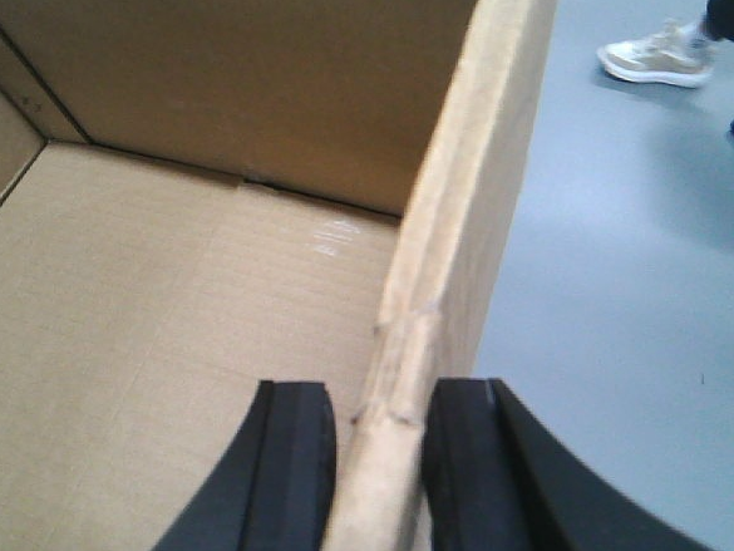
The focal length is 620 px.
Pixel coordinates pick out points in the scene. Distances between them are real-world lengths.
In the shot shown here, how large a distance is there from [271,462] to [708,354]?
1.407m

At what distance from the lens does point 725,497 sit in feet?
3.297

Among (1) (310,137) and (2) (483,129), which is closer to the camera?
(2) (483,129)

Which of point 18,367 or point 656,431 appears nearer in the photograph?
point 18,367

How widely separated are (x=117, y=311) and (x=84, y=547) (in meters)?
0.116

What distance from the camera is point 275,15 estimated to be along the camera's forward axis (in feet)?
0.791

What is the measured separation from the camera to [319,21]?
0.241m

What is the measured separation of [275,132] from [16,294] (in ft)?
0.570

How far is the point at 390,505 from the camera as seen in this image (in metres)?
0.091

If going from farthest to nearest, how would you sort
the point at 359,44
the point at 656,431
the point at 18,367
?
the point at 656,431
the point at 18,367
the point at 359,44

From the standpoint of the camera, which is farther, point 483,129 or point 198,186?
point 198,186

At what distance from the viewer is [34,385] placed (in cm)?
32.3

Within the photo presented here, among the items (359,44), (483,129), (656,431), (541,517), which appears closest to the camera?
(541,517)

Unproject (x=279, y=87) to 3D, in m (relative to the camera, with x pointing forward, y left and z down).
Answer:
(0.284, 0.040, -0.087)

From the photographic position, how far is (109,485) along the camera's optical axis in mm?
295

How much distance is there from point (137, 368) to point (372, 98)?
0.180 m

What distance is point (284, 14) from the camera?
240mm

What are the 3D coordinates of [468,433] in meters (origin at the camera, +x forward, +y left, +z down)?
(0.093, -0.015, 0.023)

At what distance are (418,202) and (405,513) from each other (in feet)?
0.174

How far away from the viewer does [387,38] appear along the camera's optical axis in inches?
9.47

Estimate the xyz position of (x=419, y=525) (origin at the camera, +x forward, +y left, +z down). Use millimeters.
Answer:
(113, -9, 44)

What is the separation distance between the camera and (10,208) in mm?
376

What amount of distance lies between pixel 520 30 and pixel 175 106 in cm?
23.8
